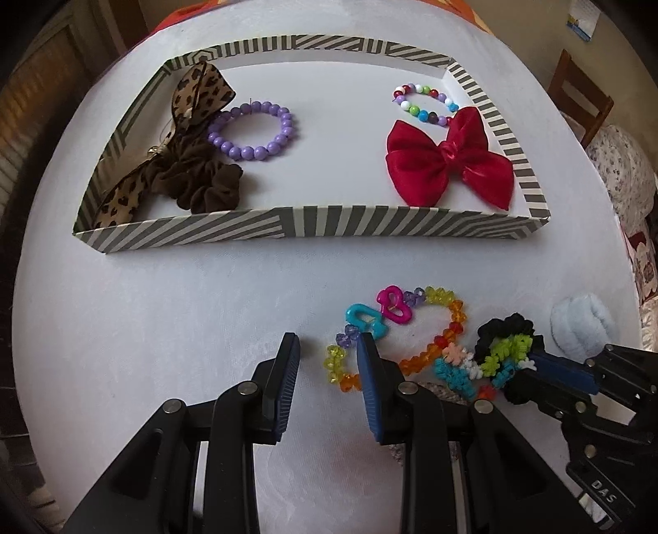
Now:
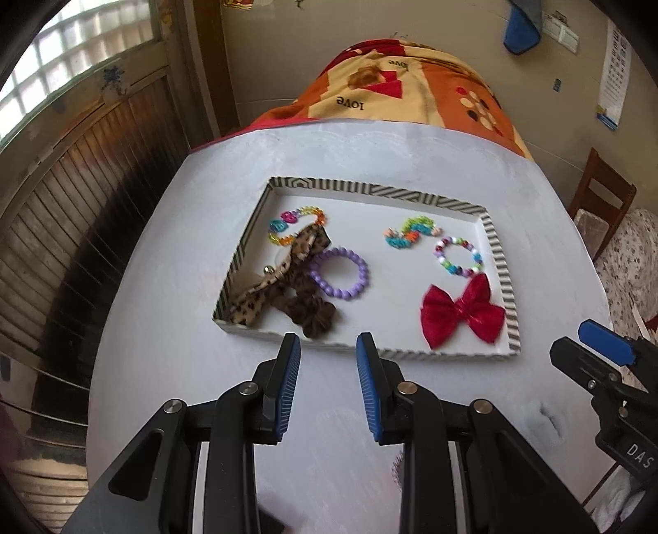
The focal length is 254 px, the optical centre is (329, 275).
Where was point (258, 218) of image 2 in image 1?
[148, 103]
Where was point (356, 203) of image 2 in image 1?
[278, 63]
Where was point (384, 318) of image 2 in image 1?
[327, 176]
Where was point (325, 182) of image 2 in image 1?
[233, 45]
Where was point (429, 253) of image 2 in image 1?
[385, 99]
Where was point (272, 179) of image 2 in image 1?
[168, 62]
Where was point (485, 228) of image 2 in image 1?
[458, 78]
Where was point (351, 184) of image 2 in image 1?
[266, 40]
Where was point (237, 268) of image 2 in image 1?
[113, 162]
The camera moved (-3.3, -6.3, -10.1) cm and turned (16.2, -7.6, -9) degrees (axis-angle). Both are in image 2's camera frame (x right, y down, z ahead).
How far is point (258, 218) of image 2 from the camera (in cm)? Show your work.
Same point in image 1: (148, 103)
Lens distortion: too large to triangulate
Estimated depth ≈ 32.0 cm
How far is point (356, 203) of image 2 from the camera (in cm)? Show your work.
Same point in image 1: (278, 63)
Lens distortion: too large to triangulate
Estimated depth ≈ 36.0 cm
